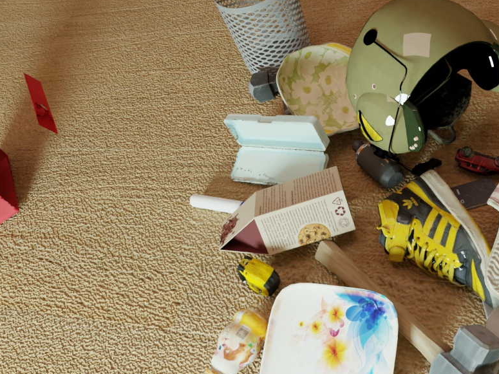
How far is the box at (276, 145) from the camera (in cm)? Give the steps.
Opposite edges: (232, 136), (328, 137)
Actual span ≈ 16.3 cm
Span in pixels = √((328 - 232)² + (137 - 136)²) = 96 px
Focal length ≈ 590 px
Distance from the camera = focal length × actual span / span in pixels = 590 × 16.3 / 96 = 100.2 cm
